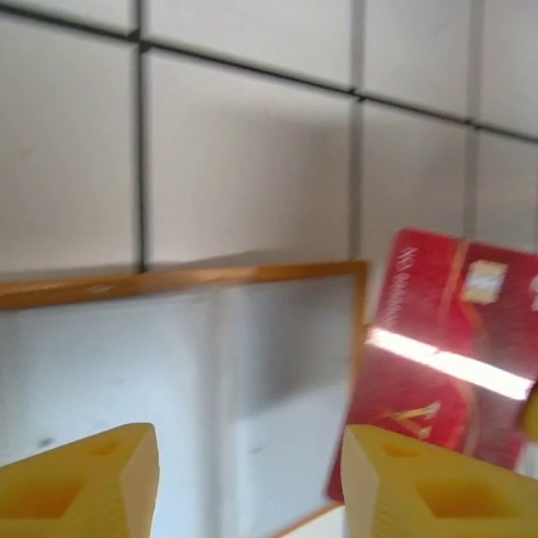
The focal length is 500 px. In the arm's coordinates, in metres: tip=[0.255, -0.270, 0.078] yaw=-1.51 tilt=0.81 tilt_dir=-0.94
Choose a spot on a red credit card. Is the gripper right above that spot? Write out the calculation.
Red credit card: pixel (463, 338)
Going straight down, the gripper lands at: (112, 381)
Error right in the picture ≈ 0.074 m
Error up in the picture ≈ 0.012 m
Picture right, in the arm's axes = (cos(yaw), sin(yaw)) = (cos(-1.51), sin(-1.51)) = (0.061, -0.998)
Picture up, in the arm's axes = (-sin(yaw), cos(yaw)) = (0.998, 0.061)
Move = error right * picture right + error up * picture up = 0.074 * (0.061, -0.998) + 0.012 * (0.998, 0.061) = (0.016, -0.073) m
Goal = tip + move = (0.255, -0.270) + (0.016, -0.073) = (0.271, -0.343) m
Distance to move = sqrt(0.016^2 + (-0.073)^2) = 0.075 m
Lined up (within 0.02 m)? 0.075 >= 0.02, so no
